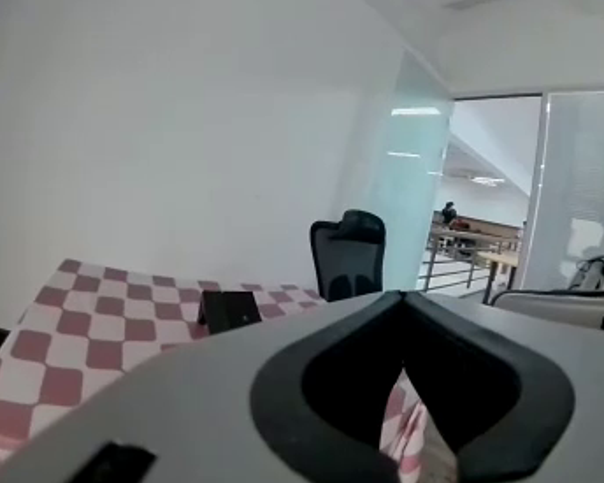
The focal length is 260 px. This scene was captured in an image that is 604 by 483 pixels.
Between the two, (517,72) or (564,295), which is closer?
(564,295)

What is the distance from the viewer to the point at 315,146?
158.4 cm

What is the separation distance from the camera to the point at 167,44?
1054 mm

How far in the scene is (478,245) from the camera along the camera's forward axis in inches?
129.72

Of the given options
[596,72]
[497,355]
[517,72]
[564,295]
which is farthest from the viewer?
[517,72]

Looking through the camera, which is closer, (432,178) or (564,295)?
(564,295)

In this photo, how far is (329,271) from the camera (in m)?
1.409

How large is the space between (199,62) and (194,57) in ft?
0.118

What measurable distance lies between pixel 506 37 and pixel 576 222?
1825 millimetres

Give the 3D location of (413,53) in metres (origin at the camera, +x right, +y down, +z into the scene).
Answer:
(0.808, -1.492, 1.631)

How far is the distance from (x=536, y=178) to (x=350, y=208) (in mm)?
1460

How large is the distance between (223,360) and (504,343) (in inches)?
2.90

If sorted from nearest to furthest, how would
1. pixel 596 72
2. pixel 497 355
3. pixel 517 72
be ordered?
pixel 497 355, pixel 596 72, pixel 517 72

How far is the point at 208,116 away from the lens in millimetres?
1261

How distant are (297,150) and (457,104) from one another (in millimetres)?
1830

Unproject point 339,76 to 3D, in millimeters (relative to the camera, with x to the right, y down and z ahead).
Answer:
(184, -1045, 1493)

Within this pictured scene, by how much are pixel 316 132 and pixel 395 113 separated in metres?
0.699

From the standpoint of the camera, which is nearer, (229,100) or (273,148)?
(229,100)

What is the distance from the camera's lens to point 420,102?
1826 mm

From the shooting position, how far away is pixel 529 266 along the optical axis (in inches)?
59.76

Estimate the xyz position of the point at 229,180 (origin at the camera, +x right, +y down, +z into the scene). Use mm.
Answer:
(-384, -301, 1415)

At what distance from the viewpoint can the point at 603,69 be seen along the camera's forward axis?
81.1 centimetres

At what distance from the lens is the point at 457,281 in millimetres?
3568
